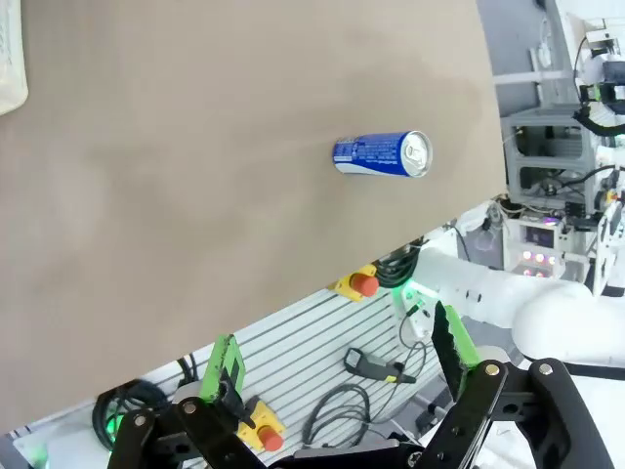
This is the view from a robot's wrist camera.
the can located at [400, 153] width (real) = 5 cm
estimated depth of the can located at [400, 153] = 36 cm
